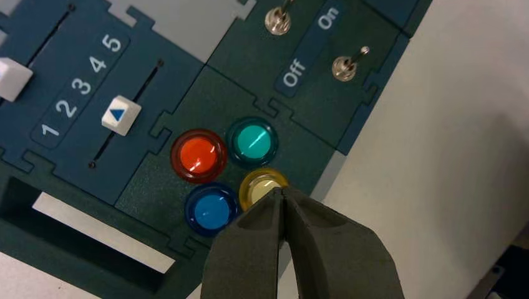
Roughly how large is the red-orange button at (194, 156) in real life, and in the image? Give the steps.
True size ~ 3.2 cm
Opposite edges: (171, 156), (226, 156)
Size in pixels = 226 - 171 = 55 px
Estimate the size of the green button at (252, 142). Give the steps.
True size ~ 2.0 cm
Opposite edges: (237, 142), (271, 142)
Size in pixels = 271 - 237 = 34 px
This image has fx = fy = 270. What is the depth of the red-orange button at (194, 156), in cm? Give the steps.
Depth = focal length * true size / size in pixels = 270 * 3.2 / 55 = 15.7 cm
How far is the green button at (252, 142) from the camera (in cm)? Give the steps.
Depth = focal length * true size / size in pixels = 270 * 2.0 / 34 = 15.9 cm
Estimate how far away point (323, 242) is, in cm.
7.9
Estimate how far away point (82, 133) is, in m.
0.150
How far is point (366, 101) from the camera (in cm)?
18.4
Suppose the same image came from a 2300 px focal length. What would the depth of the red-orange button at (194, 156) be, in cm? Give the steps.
Depth = focal length * true size / size in pixels = 2300 * 3.2 / 55 = 133.8 cm
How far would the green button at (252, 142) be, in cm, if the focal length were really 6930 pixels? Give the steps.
Depth = focal length * true size / size in pixels = 6930 * 2.0 / 34 = 407.6 cm
